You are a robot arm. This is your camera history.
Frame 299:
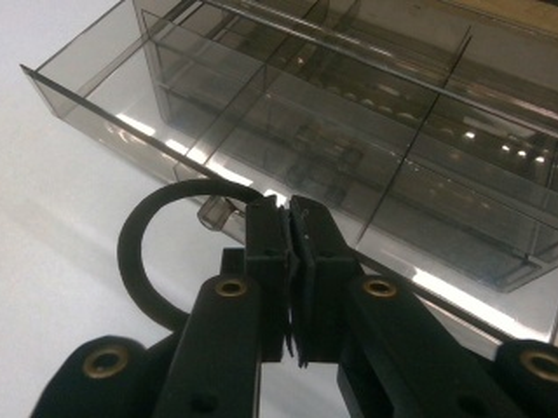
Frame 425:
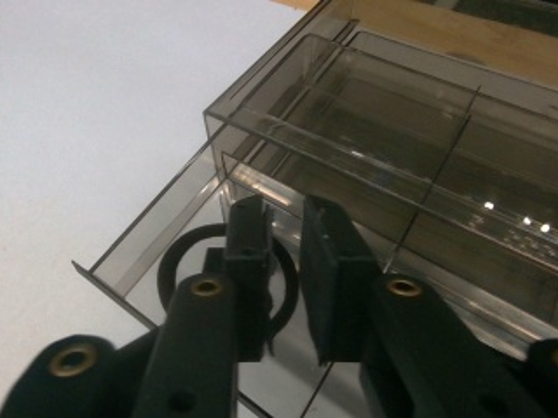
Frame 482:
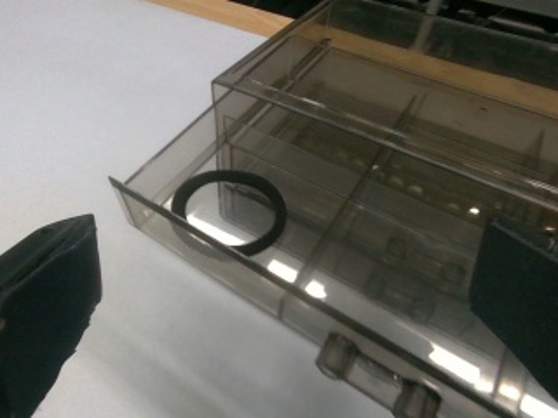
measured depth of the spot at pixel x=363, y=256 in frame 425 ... 3 inches
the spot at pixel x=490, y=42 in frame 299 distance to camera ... 10 inches
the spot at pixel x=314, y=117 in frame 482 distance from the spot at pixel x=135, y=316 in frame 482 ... 6 inches
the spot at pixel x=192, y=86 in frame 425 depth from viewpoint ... 12 inches
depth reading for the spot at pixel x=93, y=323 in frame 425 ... 8 inches
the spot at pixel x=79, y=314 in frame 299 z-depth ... 8 inches
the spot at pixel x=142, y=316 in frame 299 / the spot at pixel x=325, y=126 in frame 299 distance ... 5 inches
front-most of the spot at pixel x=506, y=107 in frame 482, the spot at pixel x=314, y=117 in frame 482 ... The spot at pixel x=314, y=117 in frame 482
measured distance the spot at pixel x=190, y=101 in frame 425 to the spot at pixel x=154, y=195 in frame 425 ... 4 inches
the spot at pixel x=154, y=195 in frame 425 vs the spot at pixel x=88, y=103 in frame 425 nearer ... The spot at pixel x=154, y=195 in frame 425
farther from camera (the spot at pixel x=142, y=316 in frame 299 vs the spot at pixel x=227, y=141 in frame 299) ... The spot at pixel x=227, y=141 in frame 299
